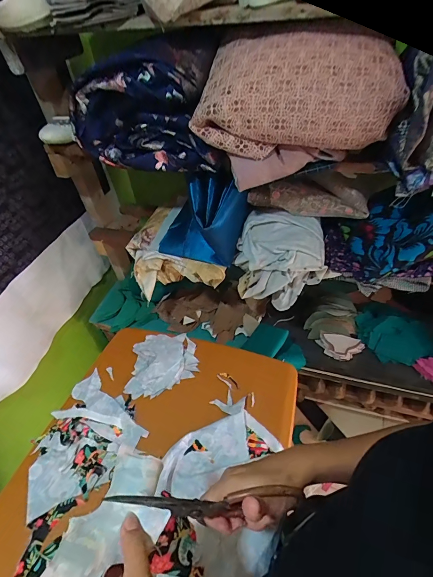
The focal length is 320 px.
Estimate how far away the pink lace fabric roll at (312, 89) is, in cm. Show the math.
Edge pixels: (193, 112), (409, 92)
Real size ~ 35.3 cm
Size in pixels = sqrt((409 - 193)**2 + (112 - 92)**2) = 217 px
Distance = focal length * real size / size in pixels = 320 * 35.3 / 217 = 52.1 cm
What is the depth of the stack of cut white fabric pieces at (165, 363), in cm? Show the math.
Edge pixels: (133, 370), (198, 370)
Real size ~ 15.4 cm
Size in pixels = 198 - 133 = 65 px
Distance = focal length * real size / size in pixels = 320 * 15.4 / 65 = 75.8 cm
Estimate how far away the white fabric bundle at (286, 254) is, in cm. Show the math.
Edge pixels: (281, 210), (281, 311)
Real size ~ 22.6 cm
Size in pixels = 311 - 210 = 101 px
Distance = focal length * real size / size in pixels = 320 * 22.6 / 101 = 71.6 cm
